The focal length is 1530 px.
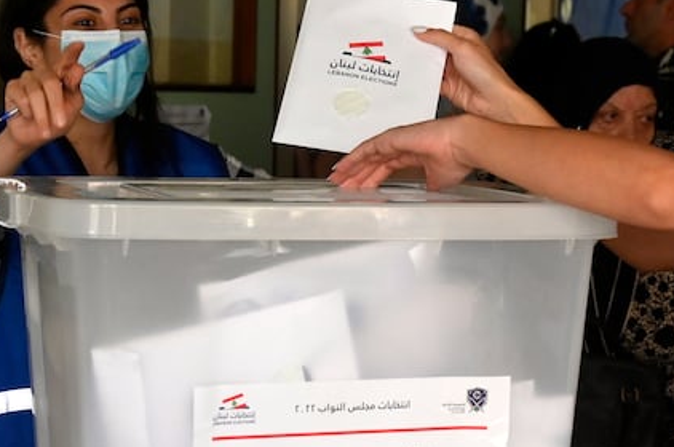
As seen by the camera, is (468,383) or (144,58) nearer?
(468,383)

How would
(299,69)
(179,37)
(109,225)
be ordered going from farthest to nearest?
(179,37), (299,69), (109,225)

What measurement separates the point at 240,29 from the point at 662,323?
1.74 m

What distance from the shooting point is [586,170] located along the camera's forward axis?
45.1 inches

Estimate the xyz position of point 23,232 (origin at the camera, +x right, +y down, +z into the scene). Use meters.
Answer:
(-0.22, 0.01, 1.12)

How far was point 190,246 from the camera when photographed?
104cm

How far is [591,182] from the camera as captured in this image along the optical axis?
1.14 metres

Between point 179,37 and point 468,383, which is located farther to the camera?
point 179,37

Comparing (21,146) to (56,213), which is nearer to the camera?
(56,213)

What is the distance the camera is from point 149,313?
40.8 inches

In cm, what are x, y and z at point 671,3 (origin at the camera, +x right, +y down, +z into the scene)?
(73, -48, 328)

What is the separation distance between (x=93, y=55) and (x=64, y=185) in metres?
0.57

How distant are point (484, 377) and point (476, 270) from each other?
77 mm

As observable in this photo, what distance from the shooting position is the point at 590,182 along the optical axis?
1137mm

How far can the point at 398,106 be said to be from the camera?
1.31 meters

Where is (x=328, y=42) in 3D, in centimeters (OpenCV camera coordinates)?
(-1, -15, 130)

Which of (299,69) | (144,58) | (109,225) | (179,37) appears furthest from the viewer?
(179,37)

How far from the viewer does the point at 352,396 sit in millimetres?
1065

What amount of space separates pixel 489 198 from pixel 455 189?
13 cm

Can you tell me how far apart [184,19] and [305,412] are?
109 inches

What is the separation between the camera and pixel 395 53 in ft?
4.30

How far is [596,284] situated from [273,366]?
1.44 metres

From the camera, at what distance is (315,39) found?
4.25ft
